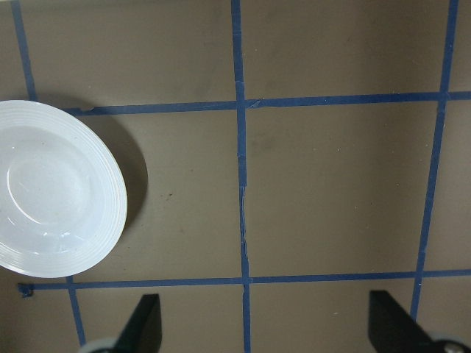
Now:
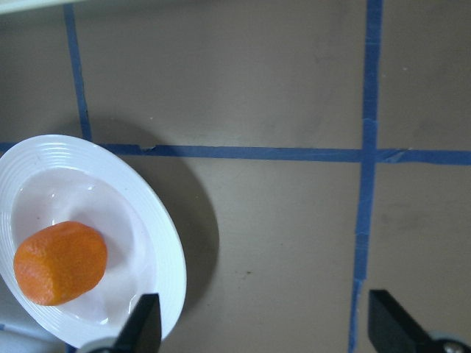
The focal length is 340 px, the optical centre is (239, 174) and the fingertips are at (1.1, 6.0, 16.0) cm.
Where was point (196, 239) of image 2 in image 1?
[129, 175]
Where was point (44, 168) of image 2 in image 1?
[7, 126]
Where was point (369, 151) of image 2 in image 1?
[240, 102]
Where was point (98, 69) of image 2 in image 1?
[43, 51]
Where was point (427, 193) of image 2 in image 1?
[275, 125]
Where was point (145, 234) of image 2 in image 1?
[91, 171]
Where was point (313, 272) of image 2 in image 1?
[214, 186]
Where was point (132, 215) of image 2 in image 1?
[81, 158]
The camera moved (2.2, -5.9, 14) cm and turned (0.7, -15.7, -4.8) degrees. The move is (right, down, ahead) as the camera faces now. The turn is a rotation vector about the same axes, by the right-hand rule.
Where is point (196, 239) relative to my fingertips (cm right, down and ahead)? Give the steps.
Match in image 1: (129, 175)
Lens distortion: small
With the camera's turn undone = (129, 175) rotated by (-0.7, 15.7, 4.8) degrees = (226, 174)
Disparity in y = 174 - 239 = -65 px
Pixels from centre = 174 - 174 = 0 px
Depth = (focal length * move down - pixels from centre * move ahead) / disparity = (340 * (-5.9) - 0 * 14) / (-65) = (-2006 - 0) / (-65) = -2006 / (-65) = 30.9 cm
Right of the camera = (x - centre x) * depth / focal length = (196 - 239) * 30.9 / 340 = -3.9 cm
Down from the camera = (y - centre y) * depth / focal length = (239 - 174) * 30.9 / 340 = 5.9 cm
Offset = (right, down, depth) - fingertips = (-3.9, 5.9, 30.9) - (1.1, 6.0, 16.0) = (-5.0, -0.1, 14.9) cm
Between the fingers? no
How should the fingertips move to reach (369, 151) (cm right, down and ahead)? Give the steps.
Match in image 1: (240, 102)
Lens distortion: small
With the camera's turn undone = (240, 102) rotated by (-0.7, 15.7, 4.8) degrees = (342, 108)
Disparity in y = 108 - 151 = -43 px
Pixels from centre = 108 - 174 = -66 px
Depth = (focal length * move down - pixels from centre * move ahead) / disparity = (340 * (-5.9) - (-66) * 14) / (-43) = (-2006 - (-924)) / (-43) = -1082 / (-43) = 25.2 cm
Right of the camera = (x - centre x) * depth / focal length = (369 - 239) * 25.2 / 340 = 9.6 cm
Down from the camera = (y - centre y) * depth / focal length = (151 - 174) * 25.2 / 340 = -1.7 cm
Offset = (right, down, depth) - fingertips = (9.6, -1.7, 25.2) - (1.1, 6.0, 16.0) = (8.5, -7.7, 9.2) cm
Between the fingers? no
